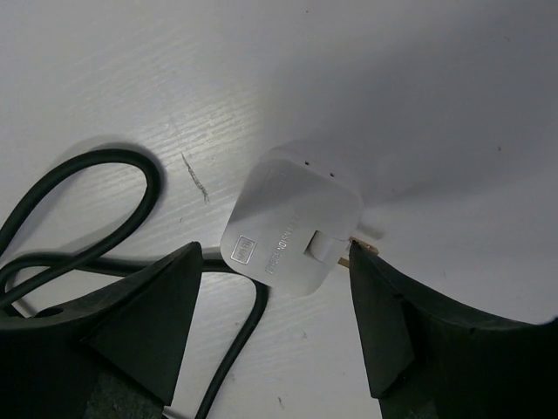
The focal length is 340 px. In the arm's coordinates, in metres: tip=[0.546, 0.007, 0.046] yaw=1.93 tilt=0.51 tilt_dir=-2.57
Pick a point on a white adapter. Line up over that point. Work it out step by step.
White adapter: pixel (297, 213)
Spot straight below the gripper: (278, 236)
Offset right in the picture ≈ 0.009 m
Offset up in the picture ≈ 0.012 m
Picture right, in the arm's axes = (cos(yaw), sin(yaw)) = (cos(1.93), sin(1.93)) = (-0.352, 0.936)
Picture up, in the arm's axes = (-sin(yaw), cos(yaw)) = (-0.936, -0.352)
Move = offset right * picture right + offset up * picture up = 0.009 * (-0.352, 0.936) + 0.012 * (-0.936, -0.352) = (-0.014, 0.004) m
New position = tip + move = (0.546, 0.007) + (-0.014, 0.004) = (0.532, 0.011) m
Distance to move = sqrt((-0.014)^2 + 0.004^2) = 0.015 m
Lined up to begin with (within 0.02 m)? 0.015 < 0.02, so yes
